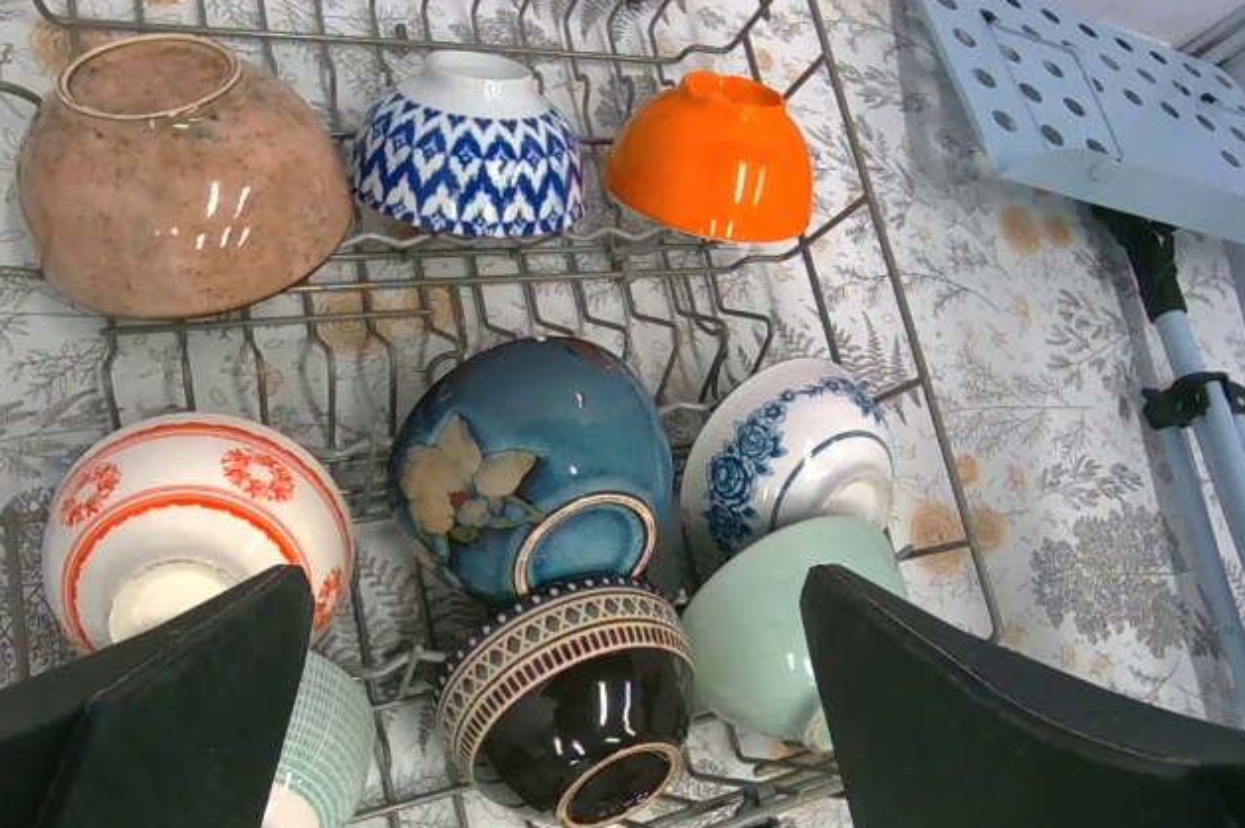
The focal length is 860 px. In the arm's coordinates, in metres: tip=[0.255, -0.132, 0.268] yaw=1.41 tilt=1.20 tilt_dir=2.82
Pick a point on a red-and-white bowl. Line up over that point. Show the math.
Red-and-white bowl: pixel (199, 502)
Spot straight below the gripper: (348, 663)
Error right in the image: about -0.066 m
Error up in the image: about 0.046 m
Image right, in the arm's axes = (cos(yaw), sin(yaw)) = (cos(1.41), sin(1.41)) = (0.160, 0.987)
Image up, in the arm's axes = (-sin(yaw), cos(yaw)) = (-0.987, 0.160)
Move = error right * image right + error up * image up = -0.066 * (0.160, 0.987) + 0.046 * (-0.987, 0.160) = (-0.056, -0.058) m
New position = tip + move = (0.255, -0.132) + (-0.056, -0.058) = (0.199, -0.190) m
Length of the move = sqrt((-0.056)^2 + (-0.058)^2) = 0.081 m
Already lined up (within 0.02 m)? 0.081 >= 0.02, so no
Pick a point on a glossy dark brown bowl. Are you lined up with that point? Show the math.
Glossy dark brown bowl: pixel (565, 706)
Spot straight below the gripper: (348, 663)
Error right in the image: about 0.064 m
Error up in the image: about -0.020 m
Image right, in the arm's axes = (cos(yaw), sin(yaw)) = (cos(1.41), sin(1.41)) = (0.160, 0.987)
Image up, in the arm's axes = (-sin(yaw), cos(yaw)) = (-0.987, 0.160)
Move = error right * image right + error up * image up = 0.064 * (0.160, 0.987) + (-0.020) * (-0.987, 0.160) = (0.030, 0.060) m
New position = tip + move = (0.255, -0.132) + (0.030, 0.060) = (0.285, -0.072) m
Length of the move = sqrt(0.030^2 + 0.060^2) = 0.067 m
Lined up (within 0.02 m)? 0.067 >= 0.02, so no
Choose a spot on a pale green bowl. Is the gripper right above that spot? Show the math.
Pale green bowl: pixel (746, 636)
Spot straight below the gripper: (348, 663)
Error right in the image: about 0.151 m
Error up in the image: about 0.009 m
Image right, in the arm's axes = (cos(yaw), sin(yaw)) = (cos(1.41), sin(1.41)) = (0.160, 0.987)
Image up, in the arm's axes = (-sin(yaw), cos(yaw)) = (-0.987, 0.160)
Move = error right * image right + error up * image up = 0.151 * (0.160, 0.987) + 0.009 * (-0.987, 0.160) = (0.015, 0.150) m
New position = tip + move = (0.255, -0.132) + (0.015, 0.150) = (0.270, 0.018) m
Length of the move = sqrt(0.015^2 + 0.150^2) = 0.151 m
Lined up (within 0.02 m)? 0.151 >= 0.02, so no
